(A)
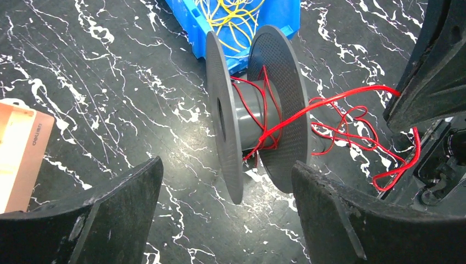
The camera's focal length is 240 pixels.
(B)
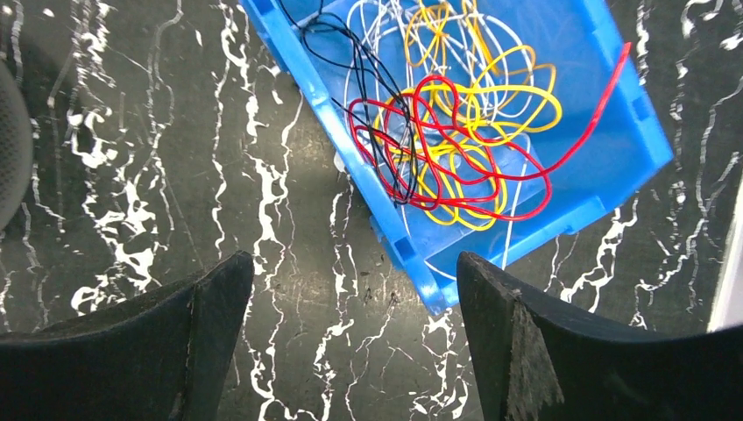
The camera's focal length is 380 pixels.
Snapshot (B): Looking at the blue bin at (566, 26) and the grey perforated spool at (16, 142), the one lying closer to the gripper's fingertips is the blue bin.
